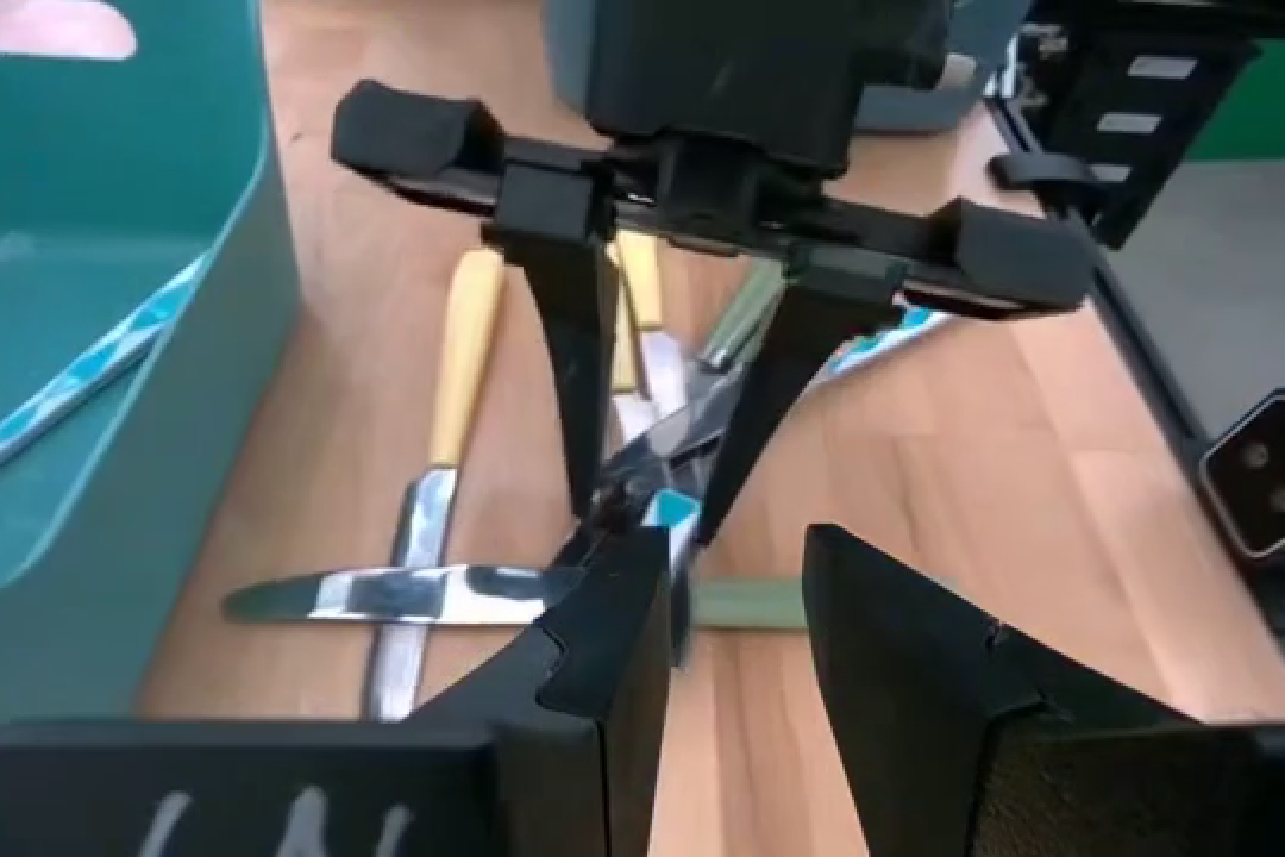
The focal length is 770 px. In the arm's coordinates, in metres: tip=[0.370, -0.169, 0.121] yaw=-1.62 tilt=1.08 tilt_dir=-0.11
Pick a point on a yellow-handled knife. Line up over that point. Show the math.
Yellow-handled knife: pixel (396, 670)
Where the gripper would land: (650, 828)
Error right in the image ≈ -0.075 m
Error up in the image ≈ 0.041 m
Image right, in the arm's axes = (cos(yaw), sin(yaw)) = (cos(-1.62), sin(-1.62)) = (-0.049, -0.999)
Image up, in the arm's axes = (-sin(yaw), cos(yaw)) = (0.999, -0.049)
Move = error right · image right + error up · image up = -0.075 · (-0.049, -0.999) + 0.041 · (0.999, -0.049) = (0.045, 0.073) m
Goal = tip + move = (0.370, -0.169) + (0.045, 0.073) = (0.415, -0.096) m
Distance to move = √(0.045² + 0.073²) = 0.086 m
Lined up to begin with (within 0.02 m)? 0.086 ≥ 0.02, so no
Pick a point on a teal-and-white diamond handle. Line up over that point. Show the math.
Teal-and-white diamond handle: pixel (120, 348)
Where the gripper would land: (650, 828)
Error right in the image ≈ -0.199 m
Error up in the image ≈ 0.153 m
Image right, in the arm's axes = (cos(yaw), sin(yaw)) = (cos(-1.62), sin(-1.62)) = (-0.049, -0.999)
Image up, in the arm's axes = (-sin(yaw), cos(yaw)) = (0.999, -0.049)
Move = error right · image right + error up · image up = -0.199 · (-0.049, -0.999) + 0.153 · (0.999, -0.049) = (0.163, 0.191) m
Goal = tip + move = (0.370, -0.169) + (0.163, 0.191) = (0.533, 0.022) m
Distance to move = √(0.163² + 0.191²) = 0.251 m
Lined up to begin with (within 0.02 m)? 0.251 ≥ 0.02, so no
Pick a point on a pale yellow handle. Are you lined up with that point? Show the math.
Pale yellow handle: pixel (474, 296)
Where the gripper would land: (650, 828)
Error right in the image ≈ -0.075 m
Error up in the image ≈ 0.192 m
Image right, in the arm's axes = (cos(yaw), sin(yaw)) = (cos(-1.62), sin(-1.62)) = (-0.049, -0.999)
Image up, in the arm's axes = (-sin(yaw), cos(yaw)) = (0.999, -0.049)
Move = error right · image right + error up · image up = -0.075 · (-0.049, -0.999) + 0.192 · (0.999, -0.049) = (0.195, 0.066) m
Goal = tip + move = (0.370, -0.169) + (0.195, 0.066) = (0.565, -0.103) m
Distance to move = √(0.195² + 0.066²) = 0.206 m
Lined up (within 0.02 m)? 0.206 ≥ 0.02, so no
